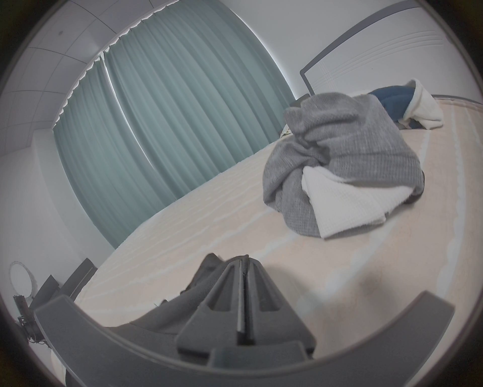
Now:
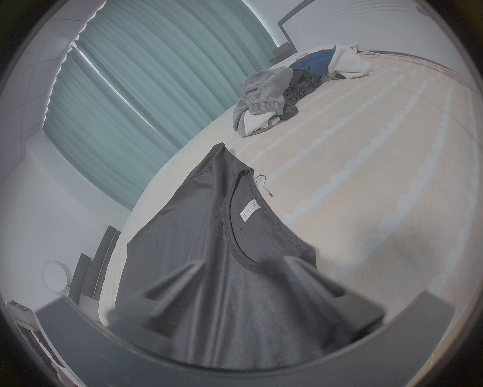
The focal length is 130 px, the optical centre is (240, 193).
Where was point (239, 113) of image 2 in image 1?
[285, 170]
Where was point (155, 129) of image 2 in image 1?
[156, 169]
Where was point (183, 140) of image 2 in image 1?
[184, 189]
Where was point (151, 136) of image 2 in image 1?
[150, 176]
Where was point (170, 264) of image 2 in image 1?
out of view
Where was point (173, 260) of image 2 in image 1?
out of view
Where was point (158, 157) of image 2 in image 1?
[154, 201]
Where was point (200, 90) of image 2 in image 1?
[212, 137]
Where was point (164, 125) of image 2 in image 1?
[167, 168]
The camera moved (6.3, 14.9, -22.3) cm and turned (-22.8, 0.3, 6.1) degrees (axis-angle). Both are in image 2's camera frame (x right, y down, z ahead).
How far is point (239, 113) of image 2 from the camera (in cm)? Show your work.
Same point in image 1: (285, 170)
Lens distortion: too large to triangulate
Depth by eye ≈ 37.9 cm
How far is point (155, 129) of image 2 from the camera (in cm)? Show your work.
Same point in image 1: (156, 169)
Lens distortion: too large to triangulate
Depth by eye ≈ 131.1 cm
